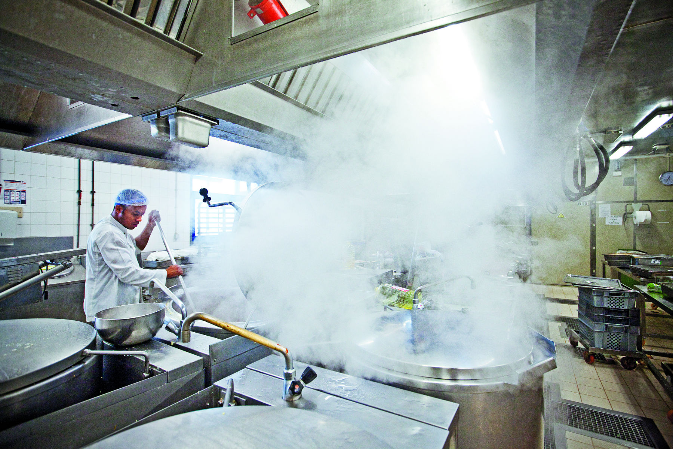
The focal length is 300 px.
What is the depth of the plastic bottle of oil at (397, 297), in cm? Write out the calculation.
Edge pixels: (375, 290), (413, 298)
True size ≈ 26.3 cm
Size in pixels = √((413 - 375)² + (298 - 290)²) = 39 px
Depth = focal length · true size / size in pixels = 300 · 26.3 / 39 = 202.3 cm
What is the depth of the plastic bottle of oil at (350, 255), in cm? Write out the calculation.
Edge pixels: (350, 242), (349, 268)
True size ≈ 20.1 cm
Size in pixels = √((350 - 349)² + (268 - 242)²) = 26 px
Depth = focal length · true size / size in pixels = 300 · 20.1 / 26 = 231.9 cm
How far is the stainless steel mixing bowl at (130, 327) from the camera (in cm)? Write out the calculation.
Edge pixels: (95, 324), (165, 316)
True size ≈ 27.9 cm
Size in pixels = √((165 - 95)² + (324 - 316)²) = 70 px
Depth = focal length · true size / size in pixels = 300 · 27.9 / 70 = 119.6 cm
